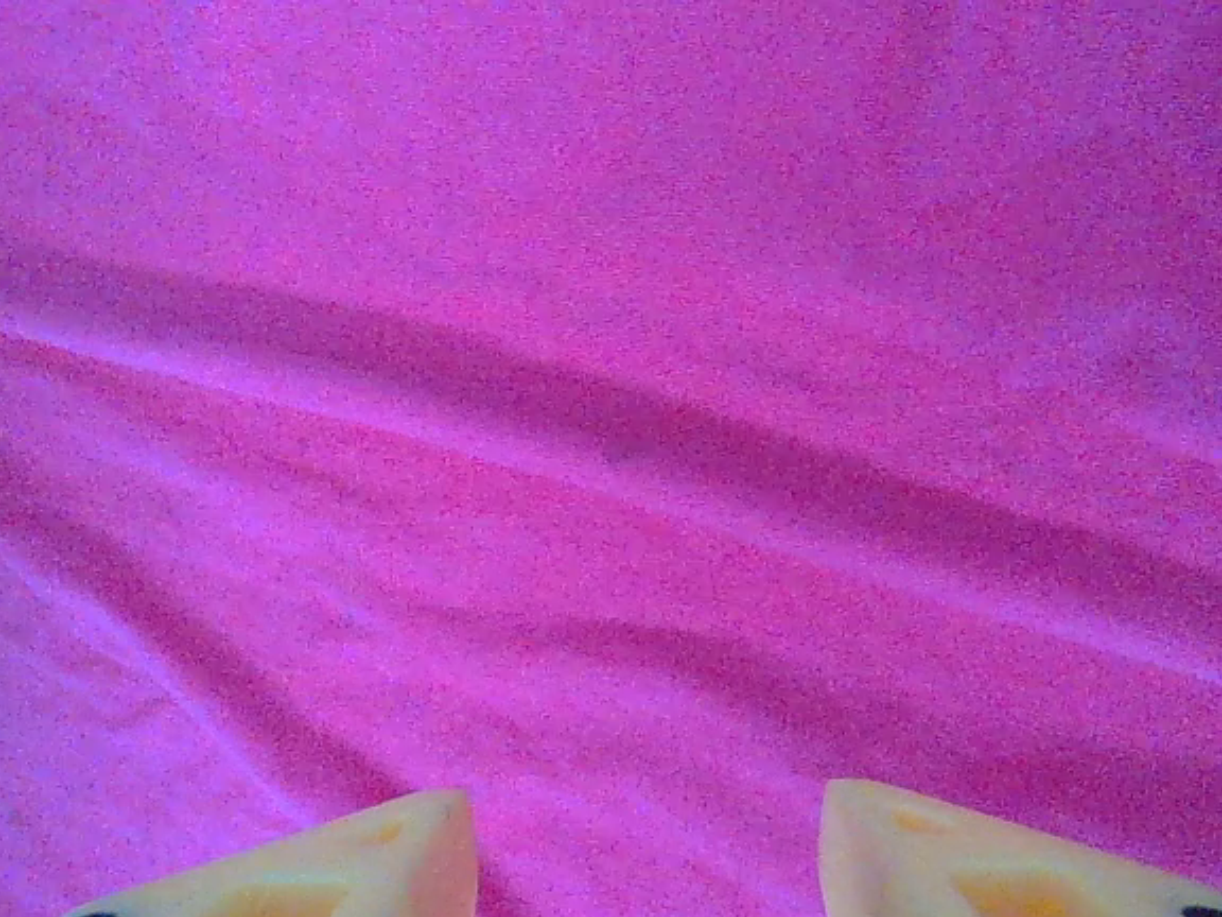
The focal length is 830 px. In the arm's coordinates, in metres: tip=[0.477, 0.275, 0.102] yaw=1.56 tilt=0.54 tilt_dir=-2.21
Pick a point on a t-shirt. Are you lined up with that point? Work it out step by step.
T-shirt: at (637, 425)
Going straight down, the gripper lands at: (819, 637)
Error right in the image: about -0.037 m
Error up in the image: about 0.042 m
Image right, in the arm's axes = (cos(yaw), sin(yaw)) = (cos(1.56), sin(1.56)) = (0.011, 1.000)
Image up, in the arm's axes = (-sin(yaw), cos(yaw)) = (-1.000, 0.011)
Move = error right * image right + error up * image up = -0.037 * (0.011, 1.000) + 0.042 * (-1.000, 0.011) = (-0.042, -0.037) m
New position = tip + move = (0.477, 0.275) + (-0.042, -0.037) = (0.435, 0.238) m
Distance to move = sqrt((-0.042)^2 + (-0.037)^2) = 0.056 m
Lined up (within 0.02 m)? 0.056 >= 0.02, so no
